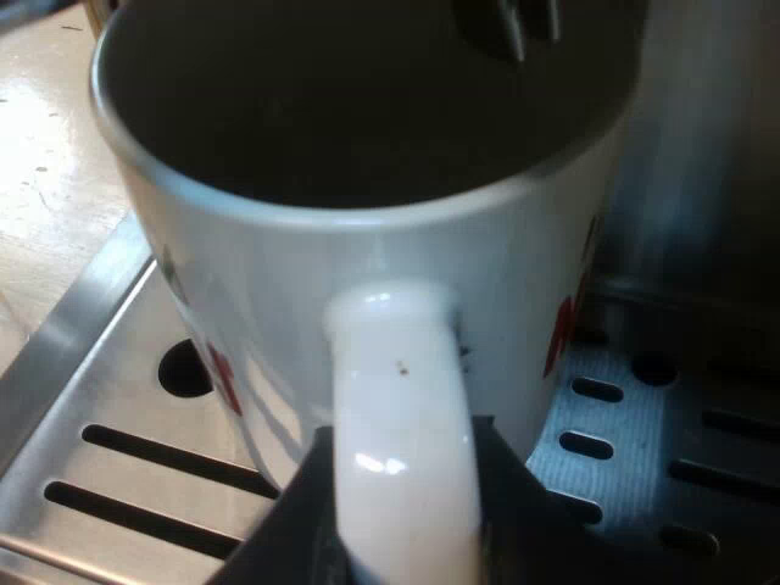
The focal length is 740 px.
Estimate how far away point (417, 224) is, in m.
0.092
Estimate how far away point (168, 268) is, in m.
0.116
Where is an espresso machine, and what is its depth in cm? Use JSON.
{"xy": [131, 484], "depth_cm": 17.4}
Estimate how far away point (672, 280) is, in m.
0.196
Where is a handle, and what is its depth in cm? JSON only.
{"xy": [407, 488], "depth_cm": 8.0}
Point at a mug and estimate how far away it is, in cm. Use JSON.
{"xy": [385, 323], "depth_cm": 9.4}
